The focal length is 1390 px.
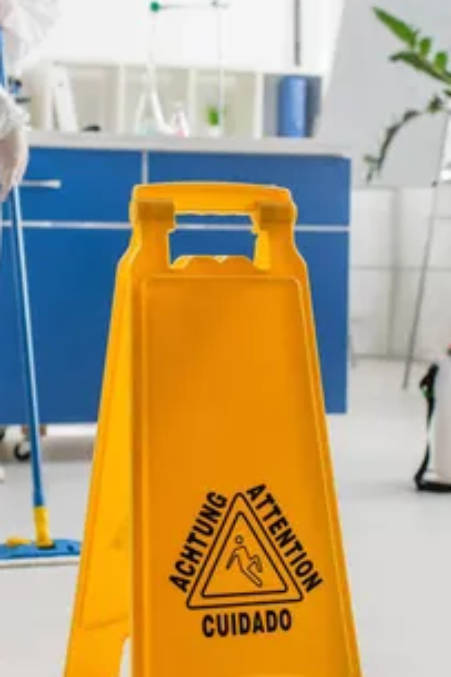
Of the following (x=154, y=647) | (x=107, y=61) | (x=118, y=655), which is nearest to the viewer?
(x=154, y=647)

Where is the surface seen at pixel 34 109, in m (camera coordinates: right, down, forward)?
(-0.50, -0.60, 3.61)

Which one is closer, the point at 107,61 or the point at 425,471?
the point at 425,471

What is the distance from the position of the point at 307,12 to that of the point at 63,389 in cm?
411

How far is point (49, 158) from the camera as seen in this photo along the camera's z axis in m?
3.38

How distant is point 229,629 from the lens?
4.42ft

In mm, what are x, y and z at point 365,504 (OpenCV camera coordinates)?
(286, 341, 2860)

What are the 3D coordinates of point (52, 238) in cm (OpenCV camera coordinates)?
(-43, -25, 341)

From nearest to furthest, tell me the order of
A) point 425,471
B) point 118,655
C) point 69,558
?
point 118,655
point 69,558
point 425,471

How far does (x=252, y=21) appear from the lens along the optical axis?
274 inches

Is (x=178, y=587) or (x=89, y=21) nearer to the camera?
(x=178, y=587)

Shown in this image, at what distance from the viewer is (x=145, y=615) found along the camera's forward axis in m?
1.31

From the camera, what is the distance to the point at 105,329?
349 centimetres

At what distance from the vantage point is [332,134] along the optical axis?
240 inches

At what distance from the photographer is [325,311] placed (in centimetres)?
361

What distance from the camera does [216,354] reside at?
1.37 m

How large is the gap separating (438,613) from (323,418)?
0.68 metres

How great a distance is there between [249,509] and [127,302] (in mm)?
238

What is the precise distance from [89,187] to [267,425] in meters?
2.14

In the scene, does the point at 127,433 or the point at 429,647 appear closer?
the point at 127,433

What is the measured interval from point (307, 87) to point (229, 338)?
5.50 metres

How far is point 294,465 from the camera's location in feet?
4.54

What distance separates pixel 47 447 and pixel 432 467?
40.9 inches
